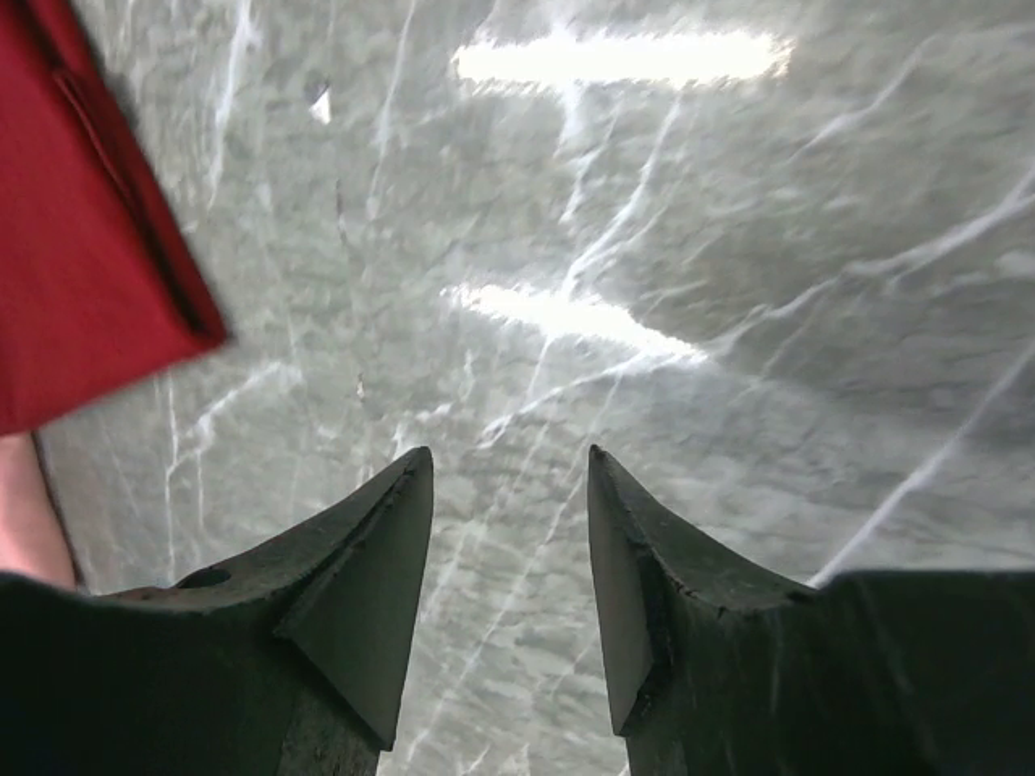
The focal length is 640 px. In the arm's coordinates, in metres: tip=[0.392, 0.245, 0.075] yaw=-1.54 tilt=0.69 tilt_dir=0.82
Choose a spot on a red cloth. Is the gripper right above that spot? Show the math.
Red cloth: pixel (105, 303)
Spot straight below the gripper: (611, 379)
Offset right in the picture ≈ -0.257 m
Offset up in the picture ≈ -0.007 m, after correcting for the viewing angle (in raw pixels, the point is above the landing spot)
Picture right, in the arm's axes = (cos(yaw), sin(yaw)) = (cos(-1.54), sin(-1.54)) = (0.031, -1.000)
Picture up, in the arm's axes = (-sin(yaw), cos(yaw)) = (1.000, 0.031)
Move = offset right · picture right + offset up · picture up = -0.257 · (0.031, -1.000) + (-0.007) · (1.000, 0.031) = (-0.015, 0.257) m
New position = tip + move = (0.392, 0.245) + (-0.015, 0.257) = (0.377, 0.502) m
Distance to move = √((-0.015)² + 0.257²) = 0.257 m
Lined up (within 0.02 m)? 0.257 ≥ 0.02, so no
